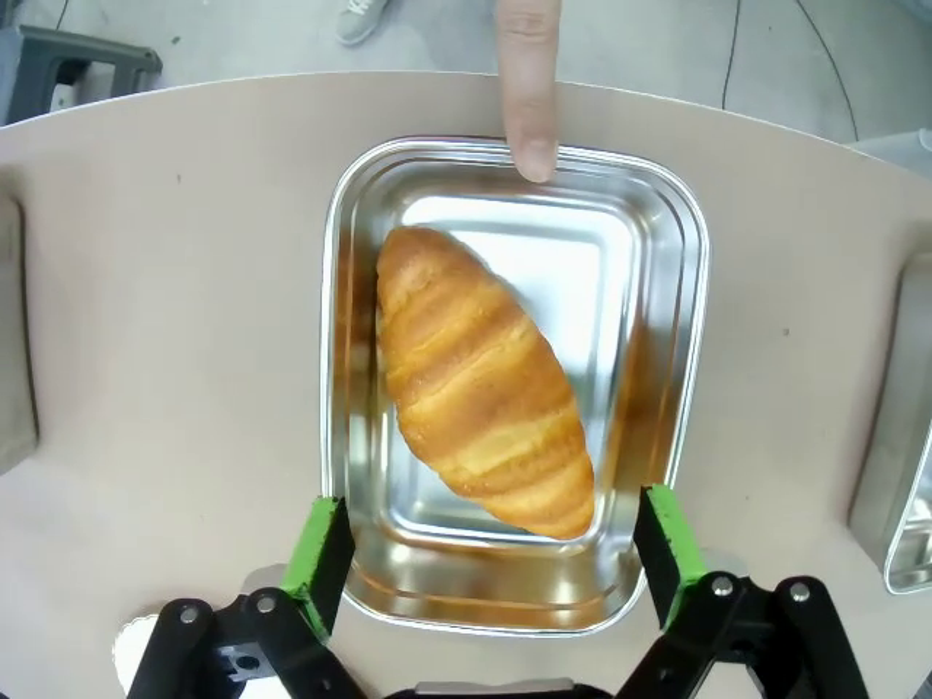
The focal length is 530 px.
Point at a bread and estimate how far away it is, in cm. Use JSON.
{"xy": [482, 382], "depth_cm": 18.4}
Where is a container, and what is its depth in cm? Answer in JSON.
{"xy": [661, 366], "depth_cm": 19.0}
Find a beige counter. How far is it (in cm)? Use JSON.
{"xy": [174, 322], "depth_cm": 23.4}
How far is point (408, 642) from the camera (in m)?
0.268
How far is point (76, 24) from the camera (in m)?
1.021
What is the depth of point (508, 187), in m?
0.206
